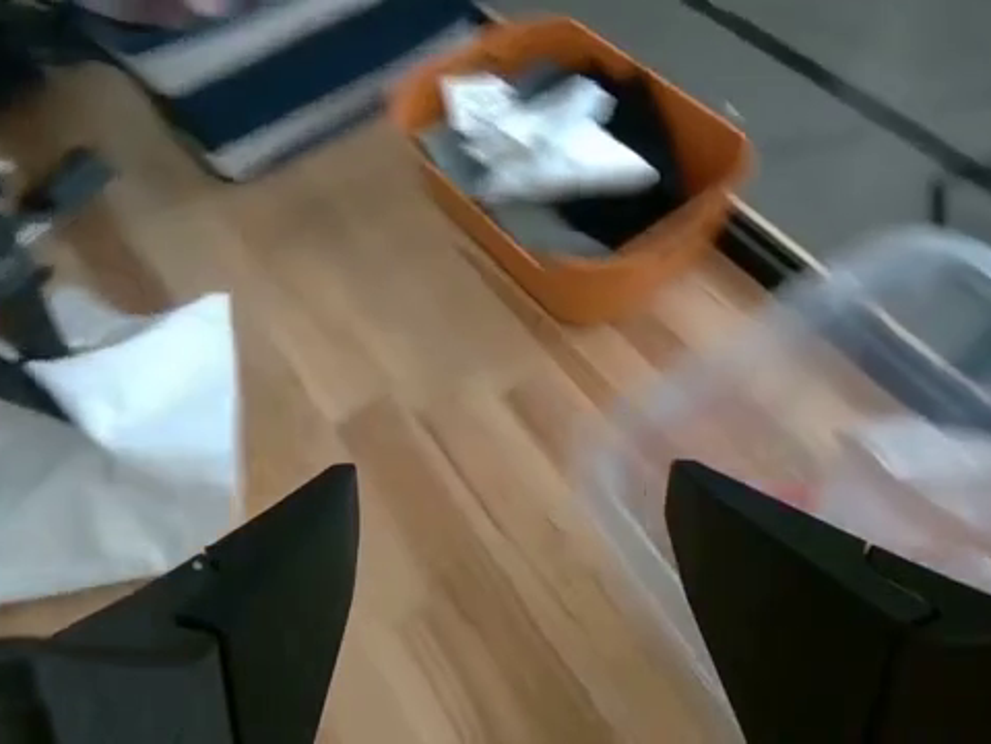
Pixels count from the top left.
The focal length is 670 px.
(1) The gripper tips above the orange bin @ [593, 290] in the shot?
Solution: No.
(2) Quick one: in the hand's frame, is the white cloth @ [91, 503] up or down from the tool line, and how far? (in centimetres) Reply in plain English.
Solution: The up/down move of the end effector in its own frame that lines it up with the white cloth @ [91, 503] is 13.9 centimetres down.
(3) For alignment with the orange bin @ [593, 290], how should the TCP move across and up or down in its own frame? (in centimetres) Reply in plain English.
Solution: In the gripper's frame, pointing the fingers straight at the orange bin @ [593, 290] calls for a shift of 6.3 centimetres right and 3.2 centimetres down.
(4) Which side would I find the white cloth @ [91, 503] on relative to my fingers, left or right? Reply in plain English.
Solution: The white cloth @ [91, 503] lies to the gripper's left.
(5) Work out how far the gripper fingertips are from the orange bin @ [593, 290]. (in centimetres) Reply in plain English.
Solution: The orange bin @ [593, 290] lies roughly 28.0 centimetres from the fingertips.
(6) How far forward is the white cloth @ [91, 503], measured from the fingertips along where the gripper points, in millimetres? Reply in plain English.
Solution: The remaining forward travel before the fingers are even with the white cloth @ [91, 503] is 221 millimetres.
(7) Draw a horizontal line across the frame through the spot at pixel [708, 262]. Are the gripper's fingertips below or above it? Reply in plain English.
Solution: In the frame, the gripper's fingertips are below the spot at pixel [708, 262].
